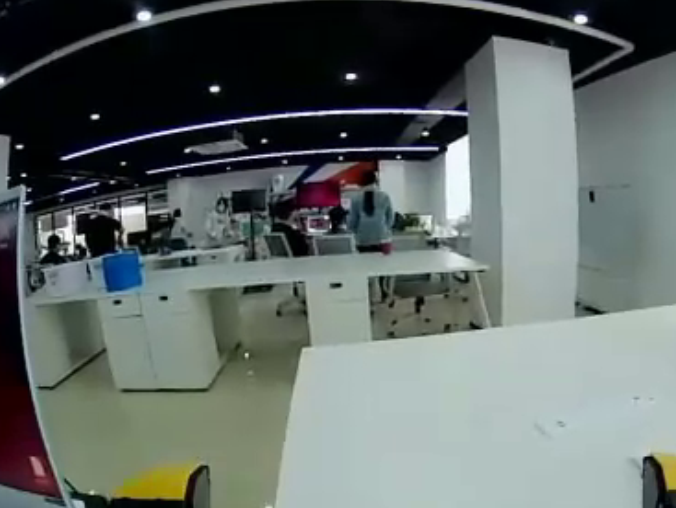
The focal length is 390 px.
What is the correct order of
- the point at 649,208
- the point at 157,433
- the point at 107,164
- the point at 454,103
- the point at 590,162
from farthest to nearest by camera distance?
the point at 107,164 → the point at 454,103 → the point at 590,162 → the point at 649,208 → the point at 157,433

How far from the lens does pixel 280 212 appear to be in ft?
15.843

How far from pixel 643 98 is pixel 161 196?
627.2 cm

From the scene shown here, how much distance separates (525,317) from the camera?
9.023 ft

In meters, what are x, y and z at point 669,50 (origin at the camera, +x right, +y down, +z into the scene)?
(2.470, -1.758, 1.937)

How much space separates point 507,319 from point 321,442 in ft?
8.285

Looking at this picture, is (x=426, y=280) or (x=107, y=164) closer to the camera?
(x=426, y=280)

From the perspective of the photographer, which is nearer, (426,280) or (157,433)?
(157,433)

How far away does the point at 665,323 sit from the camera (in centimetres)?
92.8

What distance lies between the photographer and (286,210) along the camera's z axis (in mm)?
4762

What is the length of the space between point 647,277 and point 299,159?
4826mm

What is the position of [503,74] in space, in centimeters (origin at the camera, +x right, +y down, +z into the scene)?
(118.0, -140.4, 255.1)

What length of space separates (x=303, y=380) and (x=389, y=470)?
1.335 ft

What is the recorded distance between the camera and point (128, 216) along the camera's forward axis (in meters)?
5.572

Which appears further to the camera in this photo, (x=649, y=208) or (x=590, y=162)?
(x=590, y=162)

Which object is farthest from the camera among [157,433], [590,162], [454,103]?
[454,103]

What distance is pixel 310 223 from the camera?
4461mm

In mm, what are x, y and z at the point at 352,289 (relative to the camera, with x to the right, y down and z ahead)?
(92, 227, 2466)

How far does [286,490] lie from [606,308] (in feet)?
12.069

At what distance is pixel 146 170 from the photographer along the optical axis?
5.574 meters

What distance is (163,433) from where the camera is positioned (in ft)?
6.342

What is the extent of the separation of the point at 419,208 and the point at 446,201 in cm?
43.5

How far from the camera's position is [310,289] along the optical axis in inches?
97.27
